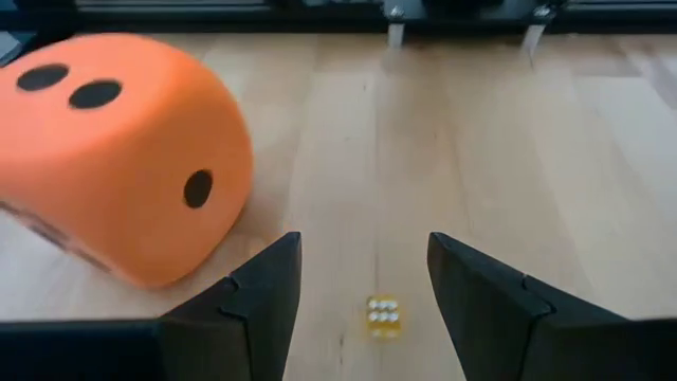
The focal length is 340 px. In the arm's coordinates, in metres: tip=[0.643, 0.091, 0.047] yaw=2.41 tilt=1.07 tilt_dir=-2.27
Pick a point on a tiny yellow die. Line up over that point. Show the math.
Tiny yellow die: pixel (384, 324)
Spot straight below the gripper: (367, 307)
Gap right in the picture ≈ 0.006 m
Gap up in the picture ≈ -0.008 m
Picture right, in the arm's axes = (cos(yaw), sin(yaw)) = (cos(2.41), sin(2.41)) = (-0.744, 0.668)
Picture up, in the arm's axes = (-sin(yaw), cos(yaw)) = (-0.668, -0.744)
Move = gap right × picture right + gap up × picture up = 0.006 × (-0.744, 0.668) + (-0.008) × (-0.668, -0.744) = (0.001, 0.010) m
New position = tip + move = (0.643, 0.091) + (0.001, 0.010) = (0.644, 0.101) m
Length of the move = √(0.001² + 0.010²) = 0.010 m
Lined up before the move (within 0.02 m)? 0.010 < 0.02, so yes
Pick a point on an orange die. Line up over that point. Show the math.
Orange die: pixel (125, 146)
Spot straight below the gripper: (367, 307)
Gap right in the picture ≈ -0.076 m
Gap up in the picture ≈ 0.023 m
Picture right, in the arm's axes = (cos(yaw), sin(yaw)) = (cos(2.41), sin(2.41)) = (-0.744, 0.668)
Picture up, in the arm's axes = (-sin(yaw), cos(yaw)) = (-0.668, -0.744)
Move = gap right × picture right + gap up × picture up = -0.076 × (-0.744, 0.668) + 0.023 × (-0.668, -0.744) = (0.041, -0.068) m
New position = tip + move = (0.643, 0.091) + (0.041, -0.068) = (0.684, 0.023) m
Length of the move = √(0.041² + (-0.068)²) = 0.079 m
Lined up before the move (within 0.02 m)? 0.079 ≥ 0.02, so no
